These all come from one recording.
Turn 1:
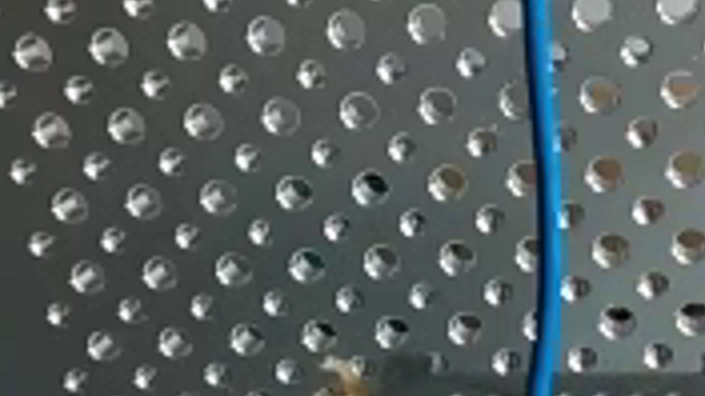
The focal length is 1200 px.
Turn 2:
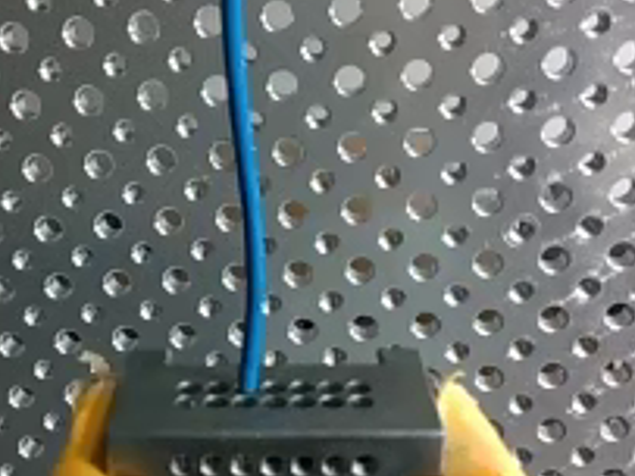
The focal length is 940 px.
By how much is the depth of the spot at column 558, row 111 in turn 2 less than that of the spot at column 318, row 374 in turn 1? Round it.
4 cm
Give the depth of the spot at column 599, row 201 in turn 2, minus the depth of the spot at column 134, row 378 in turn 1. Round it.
-5 cm
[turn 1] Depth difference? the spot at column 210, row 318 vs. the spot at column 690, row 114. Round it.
Around 5 cm
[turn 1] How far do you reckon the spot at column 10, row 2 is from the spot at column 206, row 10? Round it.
Around 5 cm
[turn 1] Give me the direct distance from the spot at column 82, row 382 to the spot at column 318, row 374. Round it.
Around 7 cm
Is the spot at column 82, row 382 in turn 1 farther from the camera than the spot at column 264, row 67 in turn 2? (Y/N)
Y
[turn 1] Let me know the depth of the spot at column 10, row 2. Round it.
Around 32 cm
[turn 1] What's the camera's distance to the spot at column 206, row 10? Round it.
Around 31 cm
